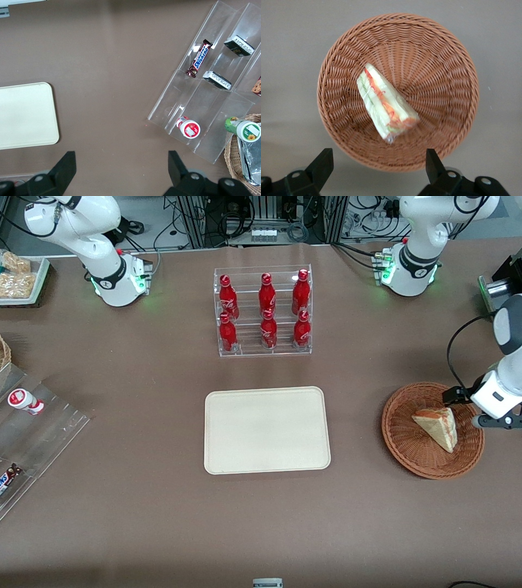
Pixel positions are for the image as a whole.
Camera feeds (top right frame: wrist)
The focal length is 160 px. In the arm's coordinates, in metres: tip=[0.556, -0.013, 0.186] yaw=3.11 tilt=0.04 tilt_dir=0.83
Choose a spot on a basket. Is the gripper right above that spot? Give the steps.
Basket: at (343, 52)
Where the gripper would land: (384, 130)
Offset right in the picture ≈ -0.077 m
Offset up in the picture ≈ 0.112 m
Picture right, in the arm's axes = (cos(yaw), sin(yaw)) = (cos(3.11), sin(3.11)) = (-1.000, 0.032)
Picture up, in the arm's axes = (-sin(yaw), cos(yaw)) = (-0.032, -1.000)
Move = offset right * picture right + offset up * picture up = -0.077 * (-1.000, 0.032) + 0.112 * (-0.032, -1.000) = (0.073, -0.114) m
New position = tip + move = (0.556, -0.013) + (0.073, -0.114) = (0.629, -0.127) m
Length of the move = sqrt(0.073^2 + (-0.114)^2) = 0.135 m
Lined up (within 0.02 m)? 0.135 >= 0.02, so no
